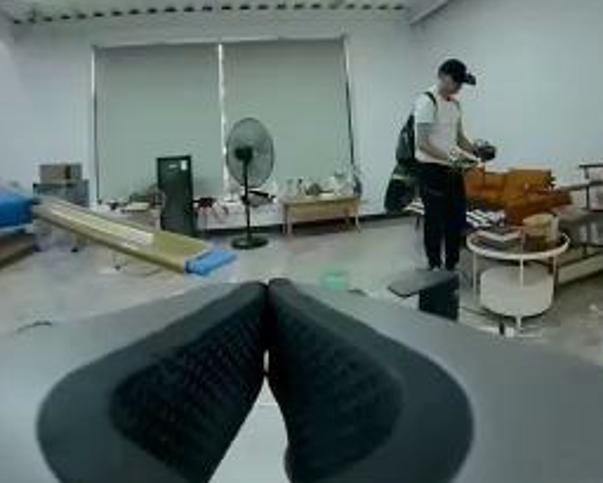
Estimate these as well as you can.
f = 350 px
Which has the larger distance to the camera, the spot at [500, 17] or the spot at [213, 133]? Use a full sentence. Answer: Ranking the spot at [500, 17] and the spot at [213, 133] by depth, the farther comes out as the spot at [213, 133].
Distance, the spot at [62, 27] to the spot at [314, 121]? Use a full sentence. Answer: The spot at [62, 27] and the spot at [314, 121] sit about 3.95 m from each other.
Estimate how far from the lens the spot at [206, 85] is. Use a full sentence. Answer: Measured from the camera, the spot at [206, 85] is 4.50 m away.
Give me the depth of the spot at [62, 27]. Use a full sentence. Answer: Relative to the camera, the spot at [62, 27] sits at a depth of 3.70 m.
What's the straight distance from the spot at [206, 85] over to the spot at [385, 111]? Use a full sentence. Answer: The segment joining the spot at [206, 85] and the spot at [385, 111] has a length of 2.63 m.
Give the depth of the spot at [385, 111] relative to the camera. Use a full sentence. Answer: The camera depth at the spot at [385, 111] is 4.90 m.
what is distance of the spot at [314, 121] to the camera
Use a full sentence. Answer: The depth of the spot at [314, 121] is 4.90 m.
Does the spot at [224, 102] fall at a range of less than 2 m from the camera? Answer: Nope
